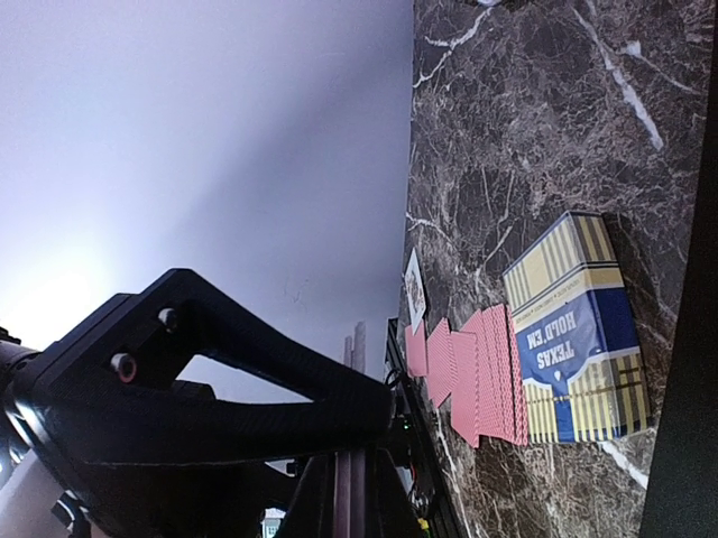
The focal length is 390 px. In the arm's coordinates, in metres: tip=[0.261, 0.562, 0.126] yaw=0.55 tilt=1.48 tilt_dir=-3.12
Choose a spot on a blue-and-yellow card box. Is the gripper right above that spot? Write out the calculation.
Blue-and-yellow card box: at (581, 364)
Spot straight below the gripper: (626, 418)
Error right in the picture ≈ -0.022 m
Error up in the picture ≈ 0.017 m
Picture right, in the arm's axes = (cos(yaw), sin(yaw)) = (cos(0.55), sin(0.55)) = (0.853, 0.523)
Picture up, in the arm's axes = (-sin(yaw), cos(yaw)) = (-0.523, 0.853)
Move = error right · picture right + error up · picture up = -0.022 · (0.853, 0.523) + 0.017 · (-0.523, 0.853) = (-0.028, 0.003) m
New position = tip + move = (0.261, 0.562) + (-0.028, 0.003) = (0.233, 0.565) m
Length of the move = √((-0.028)² + 0.003²) = 0.028 m
Lined up (within 0.02 m)? 0.028 ≥ 0.02, so no
